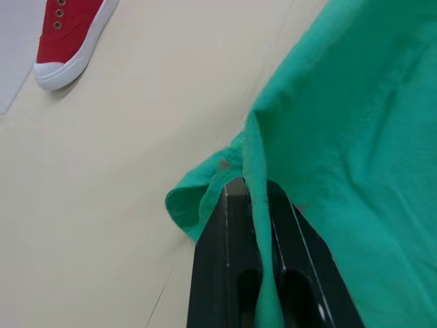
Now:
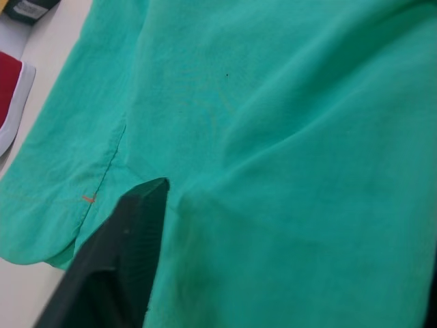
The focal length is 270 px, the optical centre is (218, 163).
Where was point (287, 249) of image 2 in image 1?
out of view
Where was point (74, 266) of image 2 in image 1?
on the gripper
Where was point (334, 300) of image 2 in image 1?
out of view
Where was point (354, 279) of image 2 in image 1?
out of view
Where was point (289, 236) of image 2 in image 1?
out of view
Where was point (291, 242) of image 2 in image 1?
out of view
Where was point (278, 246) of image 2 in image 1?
out of view
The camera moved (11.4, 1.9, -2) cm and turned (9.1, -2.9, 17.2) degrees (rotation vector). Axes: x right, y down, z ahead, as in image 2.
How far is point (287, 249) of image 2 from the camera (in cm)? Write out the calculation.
Same point in image 1: out of view, so can't triangulate
Depth by eye: about 7.6 cm
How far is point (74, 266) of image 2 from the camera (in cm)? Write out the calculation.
Same point in image 1: it moves with the camera, so can't triangulate
Depth by eye: about 6.5 cm
